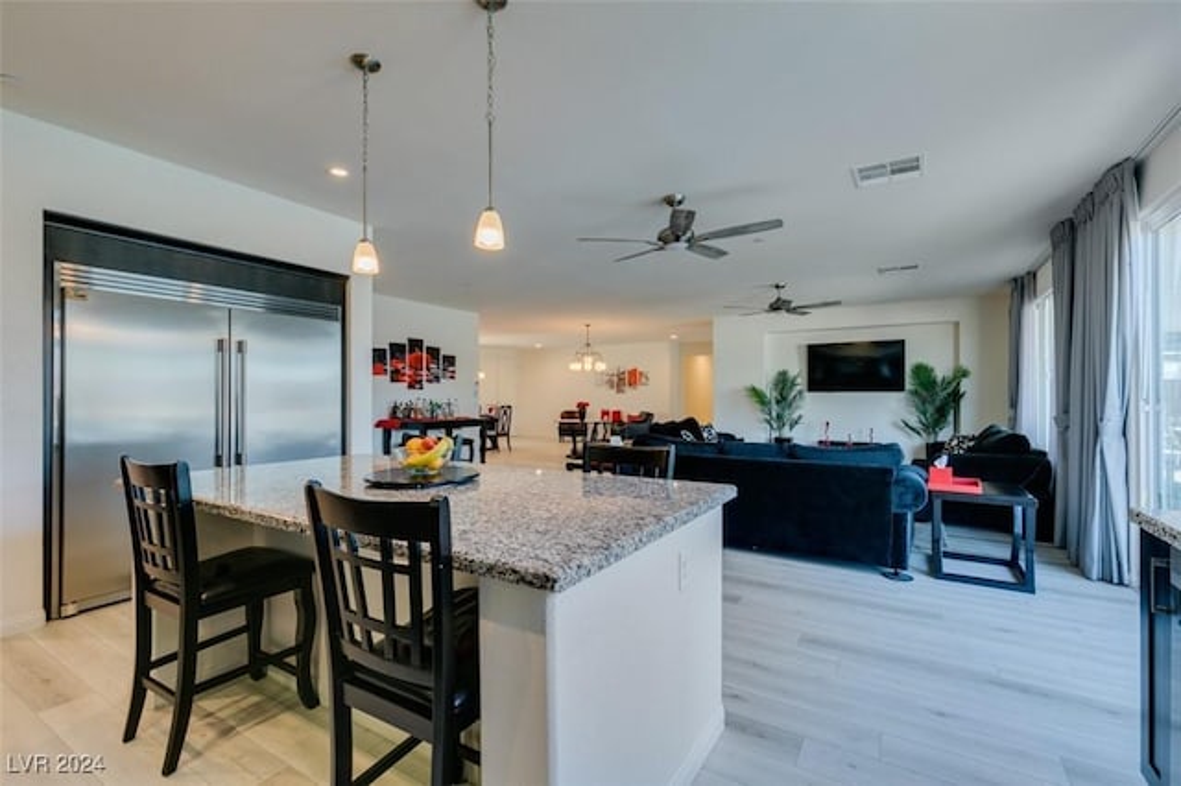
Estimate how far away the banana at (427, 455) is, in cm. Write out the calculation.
Edges: (403, 450), (452, 450)
Physical span ≈ 20.4 cm
Span in the image = 452 - 403 = 49 px
Focal length ≈ 540 px
Distance from the camera = focal length · physical span / span in the image = 540 · 20.4 / 49 = 224.8 cm
